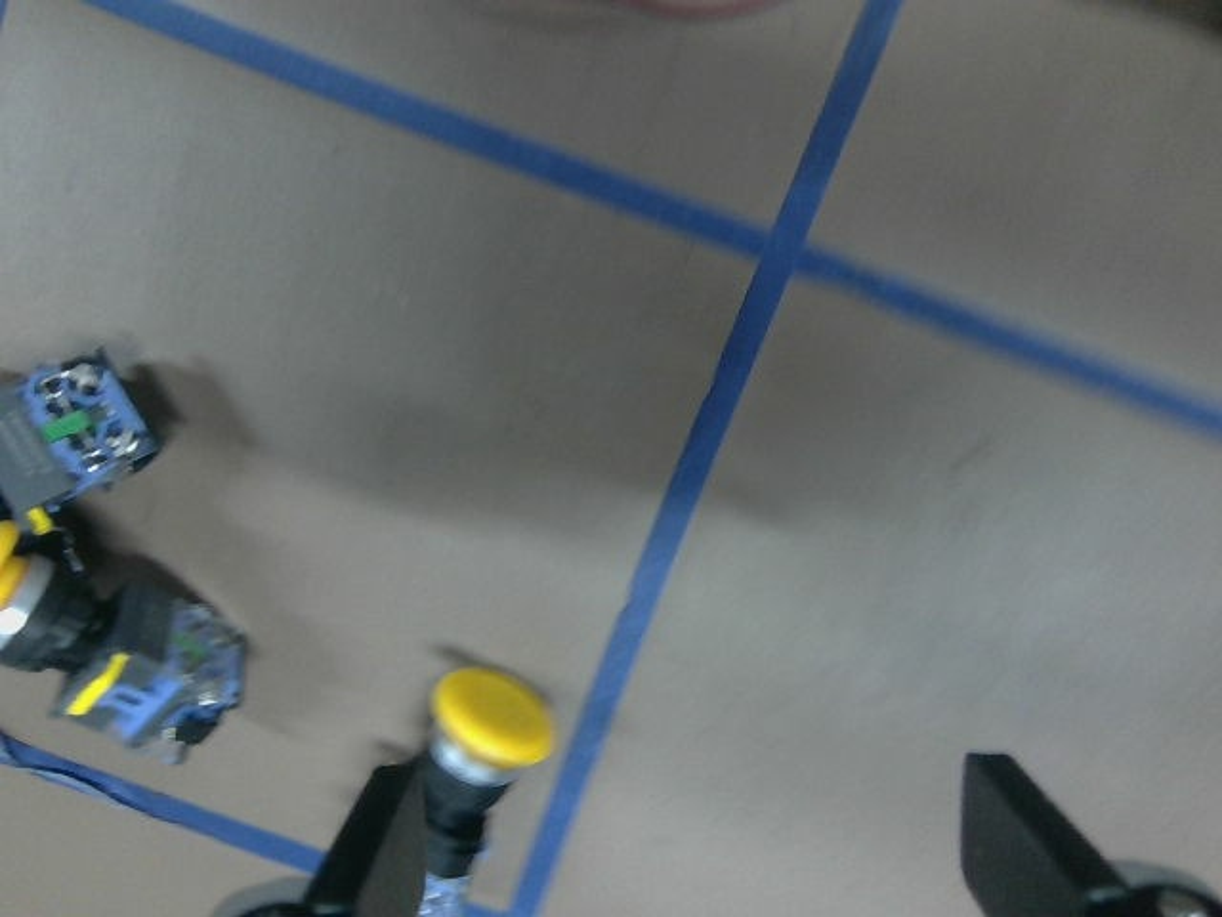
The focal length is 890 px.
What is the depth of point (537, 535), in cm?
26.7
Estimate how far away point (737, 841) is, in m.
0.29
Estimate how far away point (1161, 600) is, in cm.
27.2
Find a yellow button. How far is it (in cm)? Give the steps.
Position in the image: (485, 711)
Opposite edges: (436, 689), (552, 748)
Size in the image = √((552 - 436)² + (748 - 689)²) = 130 px
True size ≈ 4.0 cm
Distance from the camera = focal length · true size / size in the image = 890 · 4.0 / 130 = 27.4 cm
